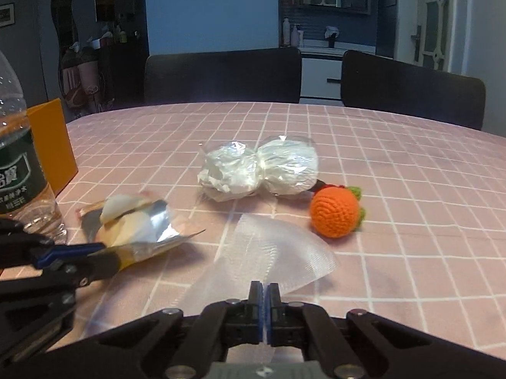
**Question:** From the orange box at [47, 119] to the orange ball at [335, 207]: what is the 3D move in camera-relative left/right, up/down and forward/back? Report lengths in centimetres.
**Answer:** right: 34, down: 12, back: 5

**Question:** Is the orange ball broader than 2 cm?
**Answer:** yes

